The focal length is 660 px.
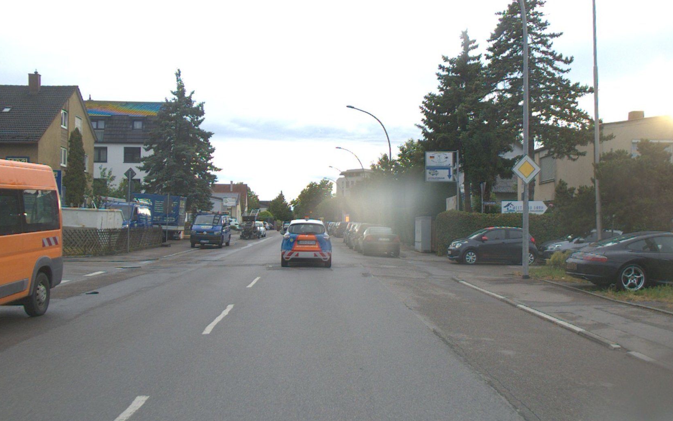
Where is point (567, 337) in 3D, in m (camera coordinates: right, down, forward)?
(3.29, 1.72, 9.35)

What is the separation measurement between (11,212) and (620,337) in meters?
9.55

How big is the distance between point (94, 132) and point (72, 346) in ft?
162

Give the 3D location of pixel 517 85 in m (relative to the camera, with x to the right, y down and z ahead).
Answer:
(8.67, -5.68, 31.49)

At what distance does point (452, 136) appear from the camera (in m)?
37.8

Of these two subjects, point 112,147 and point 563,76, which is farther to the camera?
point 112,147

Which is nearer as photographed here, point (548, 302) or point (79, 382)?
point (79, 382)

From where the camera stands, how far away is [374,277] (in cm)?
1851

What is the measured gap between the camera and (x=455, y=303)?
1288 centimetres

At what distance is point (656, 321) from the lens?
10294 millimetres

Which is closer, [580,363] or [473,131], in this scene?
[580,363]

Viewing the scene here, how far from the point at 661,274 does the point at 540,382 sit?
367 inches

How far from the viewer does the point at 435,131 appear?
1501 inches

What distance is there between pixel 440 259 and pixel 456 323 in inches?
730

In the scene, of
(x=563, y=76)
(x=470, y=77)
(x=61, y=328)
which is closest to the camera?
(x=61, y=328)

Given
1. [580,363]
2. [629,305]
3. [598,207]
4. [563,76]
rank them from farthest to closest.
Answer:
[563,76] > [598,207] > [629,305] > [580,363]

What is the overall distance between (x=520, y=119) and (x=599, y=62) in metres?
12.4

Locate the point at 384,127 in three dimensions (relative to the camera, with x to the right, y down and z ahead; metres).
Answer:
(3.72, -6.14, 51.12)

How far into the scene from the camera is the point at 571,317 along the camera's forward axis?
35.9 ft

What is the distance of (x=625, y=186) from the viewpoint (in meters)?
17.7

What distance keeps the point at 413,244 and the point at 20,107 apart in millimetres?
29522

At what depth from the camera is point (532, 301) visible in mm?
13148

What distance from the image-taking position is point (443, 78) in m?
38.9
